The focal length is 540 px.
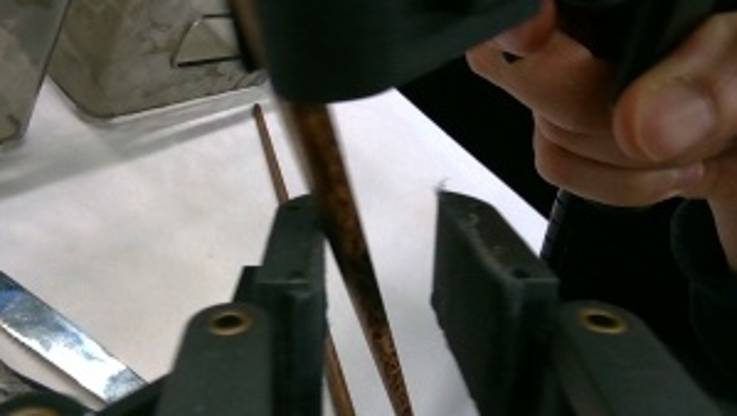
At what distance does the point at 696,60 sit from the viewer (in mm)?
81

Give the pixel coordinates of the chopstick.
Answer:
(346,237)

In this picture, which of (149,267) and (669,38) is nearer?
(669,38)

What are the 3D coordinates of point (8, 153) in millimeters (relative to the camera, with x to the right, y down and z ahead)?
(-148, -22, 209)

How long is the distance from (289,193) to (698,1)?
0.803 feet

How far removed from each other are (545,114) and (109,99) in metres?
0.21

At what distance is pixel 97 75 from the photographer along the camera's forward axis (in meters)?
0.23

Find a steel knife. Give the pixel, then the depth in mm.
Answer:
(30, 316), 173 mm

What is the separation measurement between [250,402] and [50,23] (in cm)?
16.9

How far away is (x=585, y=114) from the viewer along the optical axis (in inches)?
4.04

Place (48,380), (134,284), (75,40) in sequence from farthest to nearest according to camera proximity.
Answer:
(75,40)
(134,284)
(48,380)

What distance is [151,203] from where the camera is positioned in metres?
0.24

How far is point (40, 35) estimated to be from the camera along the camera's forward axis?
0.18 meters

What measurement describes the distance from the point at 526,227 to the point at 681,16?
1.302 ft

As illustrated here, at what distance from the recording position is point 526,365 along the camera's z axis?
0.10 metres

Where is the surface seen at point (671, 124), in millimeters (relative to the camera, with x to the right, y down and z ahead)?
(44, -12, 80)

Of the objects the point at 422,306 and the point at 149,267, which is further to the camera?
the point at 422,306

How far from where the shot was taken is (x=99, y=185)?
0.746 ft

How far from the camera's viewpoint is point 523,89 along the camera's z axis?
0.350 feet
